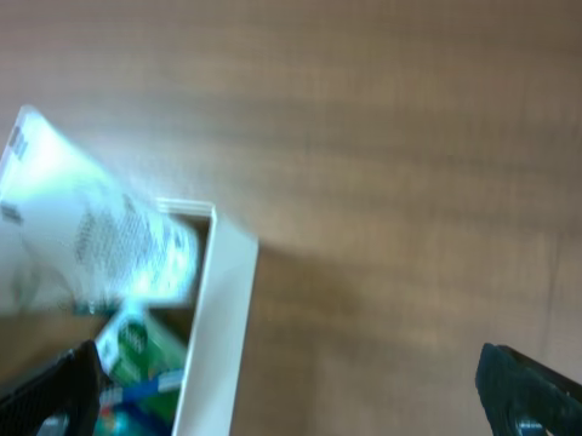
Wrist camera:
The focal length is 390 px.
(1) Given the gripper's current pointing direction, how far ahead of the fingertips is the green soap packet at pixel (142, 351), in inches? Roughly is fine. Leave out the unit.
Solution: 6
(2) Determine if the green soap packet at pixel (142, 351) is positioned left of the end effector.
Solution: Yes.
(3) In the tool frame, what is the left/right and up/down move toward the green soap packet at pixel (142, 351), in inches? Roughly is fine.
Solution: 5 to the left, 6 down
